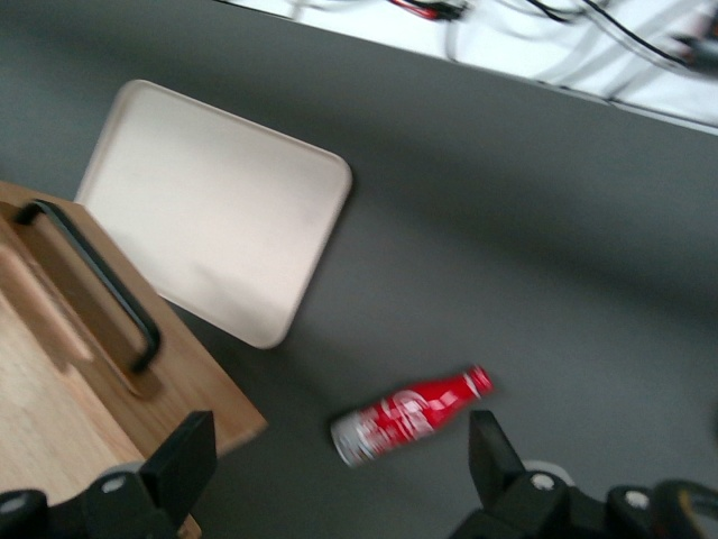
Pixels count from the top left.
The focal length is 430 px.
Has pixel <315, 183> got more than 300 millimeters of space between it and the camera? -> Yes.
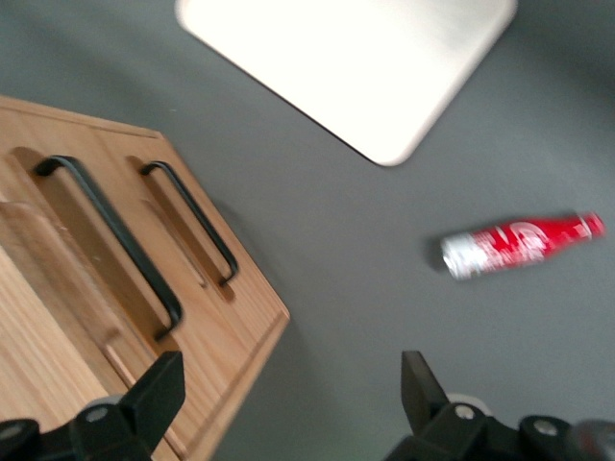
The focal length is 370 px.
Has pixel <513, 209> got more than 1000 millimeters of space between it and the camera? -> No.
